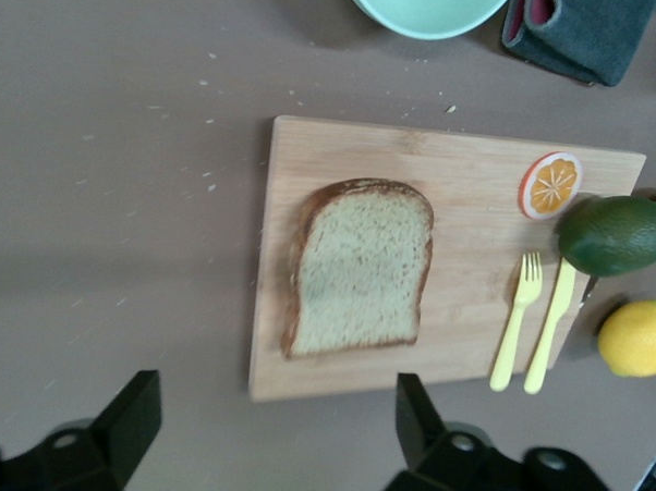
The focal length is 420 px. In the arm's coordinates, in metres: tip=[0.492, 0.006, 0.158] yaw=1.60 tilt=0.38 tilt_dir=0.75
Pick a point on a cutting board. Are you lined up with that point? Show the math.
Cutting board: pixel (468, 175)
Spot straight below the gripper: (236, 230)
Gap right in the picture ~ 0.177 m
Gap up in the picture ~ 0.031 m
Picture right, in the arm's axes = (cos(yaw), sin(yaw)) = (cos(1.60), sin(1.60)) = (-0.029, 1.000)
Picture up, in the arm's axes = (-sin(yaw), cos(yaw)) = (-1.000, -0.029)
Move = gap right * picture right + gap up * picture up = 0.177 * (-0.029, 1.000) + 0.031 * (-1.000, -0.029) = (-0.036, 0.176) m
Target = tip + move = (0.492, 0.006) + (-0.036, 0.176) = (0.456, 0.182) m
Length of the move = sqrt((-0.036)**2 + 0.176**2) = 0.180 m
Lined up (within 0.02 m)? 0.180 >= 0.02, so no
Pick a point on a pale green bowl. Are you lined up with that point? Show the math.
Pale green bowl: pixel (422, 3)
Spot straight below the gripper: (236, 230)
Gap right in the picture ~ 0.115 m
Gap up in the picture ~ 0.146 m
Picture right, in the arm's axes = (cos(yaw), sin(yaw)) = (cos(1.60), sin(1.60)) = (-0.029, 1.000)
Picture up, in the arm's axes = (-sin(yaw), cos(yaw)) = (-1.000, -0.029)
Move = gap right * picture right + gap up * picture up = 0.115 * (-0.029, 1.000) + 0.146 * (-1.000, -0.029) = (-0.149, 0.111) m
Target = tip + move = (0.492, 0.006) + (-0.149, 0.111) = (0.343, 0.117) m
Length of the move = sqrt((-0.149)**2 + 0.111**2) = 0.186 m
Lined up (within 0.02 m)? 0.186 >= 0.02, so no
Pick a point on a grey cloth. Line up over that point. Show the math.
Grey cloth: pixel (574, 22)
Spot straight below the gripper: (236, 230)
Gap right in the picture ~ 0.223 m
Gap up in the picture ~ 0.138 m
Picture right, in the arm's axes = (cos(yaw), sin(yaw)) = (cos(1.60), sin(1.60)) = (-0.029, 1.000)
Picture up, in the arm's axes = (-sin(yaw), cos(yaw)) = (-1.000, -0.029)
Move = gap right * picture right + gap up * picture up = 0.223 * (-0.029, 1.000) + 0.138 * (-1.000, -0.029) = (-0.144, 0.219) m
Target = tip + move = (0.492, 0.006) + (-0.144, 0.219) = (0.348, 0.225) m
Length of the move = sqrt((-0.144)**2 + 0.219**2) = 0.262 m
Lined up before the move (within 0.02 m)? 0.262 >= 0.02, so no
